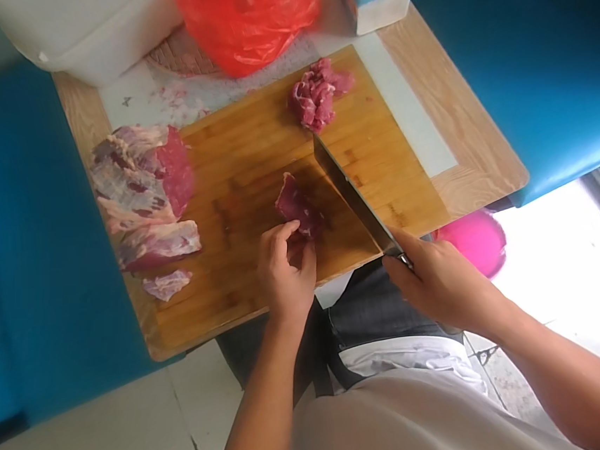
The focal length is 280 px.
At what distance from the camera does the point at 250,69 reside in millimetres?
506

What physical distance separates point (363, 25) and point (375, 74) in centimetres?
9.0

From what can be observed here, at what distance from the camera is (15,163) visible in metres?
1.05

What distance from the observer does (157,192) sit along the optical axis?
17.26 inches

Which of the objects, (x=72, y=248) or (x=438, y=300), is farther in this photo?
(x=72, y=248)

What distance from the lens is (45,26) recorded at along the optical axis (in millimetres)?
438

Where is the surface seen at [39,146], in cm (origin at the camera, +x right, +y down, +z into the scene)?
(-107.9, -32.4, 114.6)

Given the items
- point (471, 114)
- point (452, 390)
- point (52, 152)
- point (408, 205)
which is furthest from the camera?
point (52, 152)

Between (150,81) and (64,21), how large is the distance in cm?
13.8

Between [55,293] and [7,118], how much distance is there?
27.71 inches

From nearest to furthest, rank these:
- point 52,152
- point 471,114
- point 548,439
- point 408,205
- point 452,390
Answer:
point 548,439
point 452,390
point 408,205
point 471,114
point 52,152

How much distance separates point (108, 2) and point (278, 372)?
0.66 m

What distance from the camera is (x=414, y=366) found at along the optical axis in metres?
0.45

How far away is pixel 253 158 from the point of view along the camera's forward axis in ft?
1.58

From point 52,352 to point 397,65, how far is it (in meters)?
1.55

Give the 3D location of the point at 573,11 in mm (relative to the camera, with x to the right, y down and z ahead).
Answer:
(892, -695, 900)

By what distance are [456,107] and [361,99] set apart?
0.549 feet

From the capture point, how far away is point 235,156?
482 mm

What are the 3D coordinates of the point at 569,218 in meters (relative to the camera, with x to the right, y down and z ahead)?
(1.163, -0.026, 1.192)

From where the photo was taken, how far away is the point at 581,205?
115.7cm

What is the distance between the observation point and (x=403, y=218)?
0.43 meters

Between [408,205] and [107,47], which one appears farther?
[107,47]

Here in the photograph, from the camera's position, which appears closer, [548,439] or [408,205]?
[548,439]
